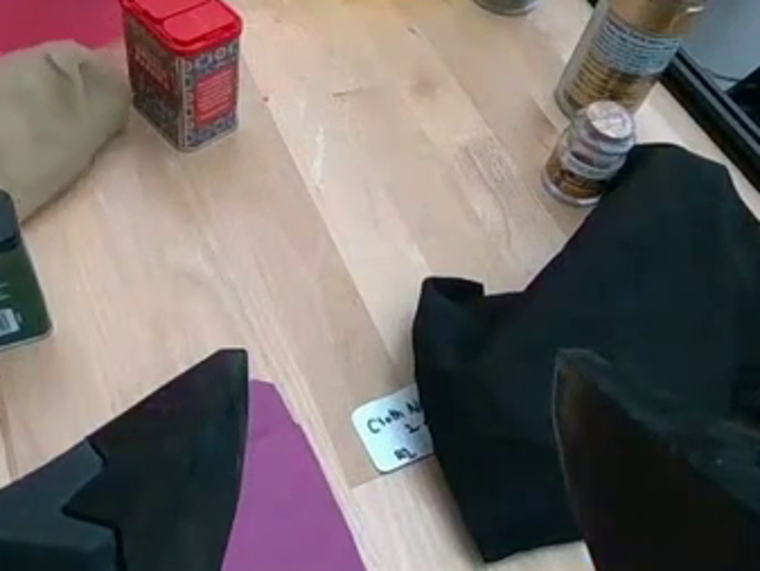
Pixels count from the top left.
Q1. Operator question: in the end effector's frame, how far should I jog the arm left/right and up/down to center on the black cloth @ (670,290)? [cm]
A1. 16.9 cm to the right, then 10.1 cm down

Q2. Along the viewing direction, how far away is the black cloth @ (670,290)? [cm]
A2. 38.8 cm

